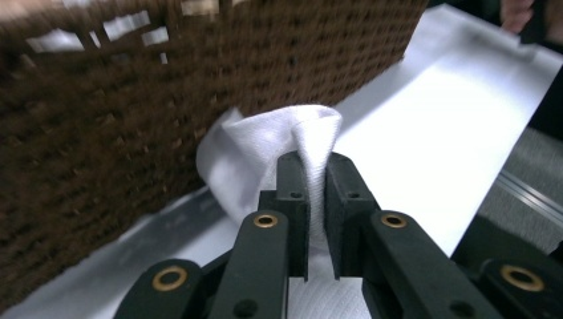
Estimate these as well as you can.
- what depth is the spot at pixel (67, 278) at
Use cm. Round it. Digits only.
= 15
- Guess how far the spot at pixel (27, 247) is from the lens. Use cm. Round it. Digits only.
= 12
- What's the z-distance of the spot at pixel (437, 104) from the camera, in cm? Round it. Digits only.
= 29
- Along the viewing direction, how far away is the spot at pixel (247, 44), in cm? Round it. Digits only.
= 14
